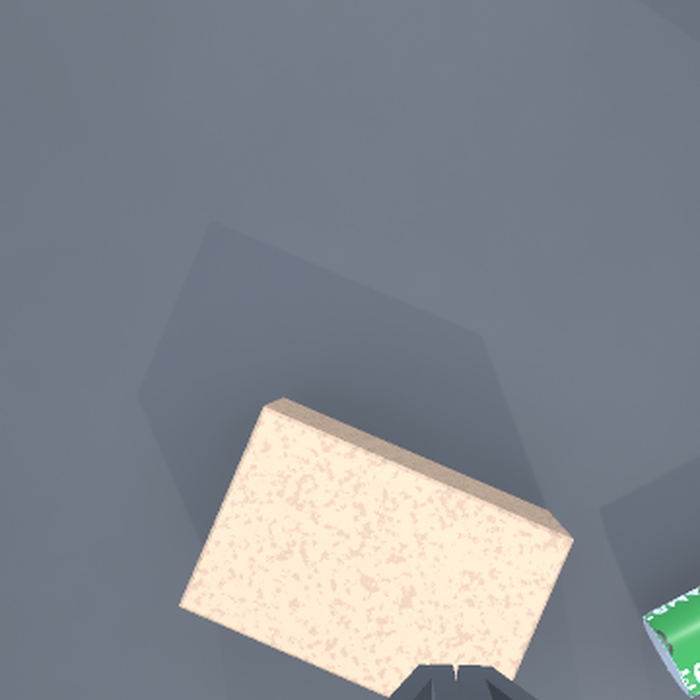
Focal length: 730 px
What is the depth gap between the gripper fingertips and the box near (372, 555), along the approach direction only? -> 0.065 meters
What forward advance puts the fingertips level with pixel (333, 214)? -> 0.096 meters
With respect to the gripper, is the box near (372, 555) located on the left or on the right? -> left
How far does the hand have to reach forward to get level with pixel (100, 685)? -> 0.096 meters
how far sideways is pixel (333, 214) from the tool tip -> left by 0.024 meters
